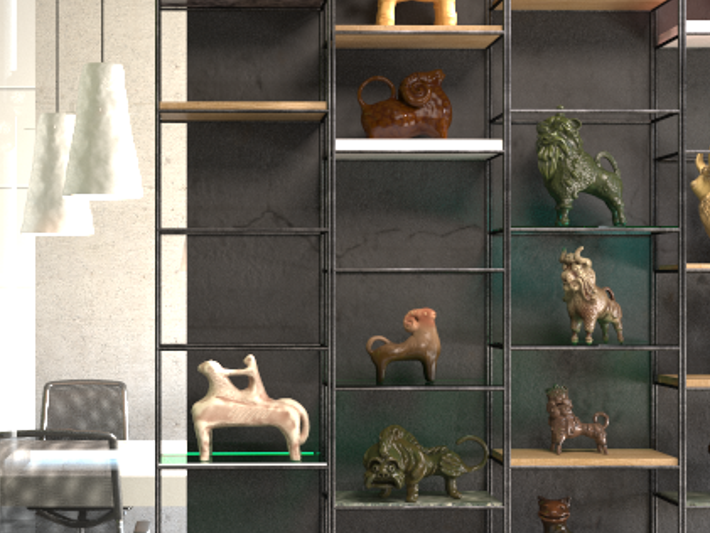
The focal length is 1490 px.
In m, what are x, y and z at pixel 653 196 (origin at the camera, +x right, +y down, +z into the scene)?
(0.89, -0.21, 4.59)

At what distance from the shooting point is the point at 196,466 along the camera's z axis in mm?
4184

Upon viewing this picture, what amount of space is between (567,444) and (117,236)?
4.92ft

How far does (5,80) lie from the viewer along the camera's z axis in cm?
447

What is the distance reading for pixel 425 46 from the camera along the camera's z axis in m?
4.50

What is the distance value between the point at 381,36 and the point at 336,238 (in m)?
0.62

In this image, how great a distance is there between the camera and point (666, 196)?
4608 millimetres

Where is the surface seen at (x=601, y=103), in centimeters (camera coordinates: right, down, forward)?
(74, -49, 459)

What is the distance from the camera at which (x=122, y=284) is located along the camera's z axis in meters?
4.50

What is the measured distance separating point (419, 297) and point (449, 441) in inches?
17.4

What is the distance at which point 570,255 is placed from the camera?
4.34m

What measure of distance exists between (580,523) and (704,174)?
110cm

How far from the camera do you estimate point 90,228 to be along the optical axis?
4.49m

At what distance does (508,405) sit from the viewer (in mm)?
4272

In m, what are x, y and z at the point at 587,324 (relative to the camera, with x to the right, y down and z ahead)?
(0.66, 0.17, 4.34)

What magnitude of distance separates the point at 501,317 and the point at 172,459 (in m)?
1.08

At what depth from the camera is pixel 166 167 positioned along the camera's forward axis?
452 cm

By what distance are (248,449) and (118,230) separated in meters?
0.77
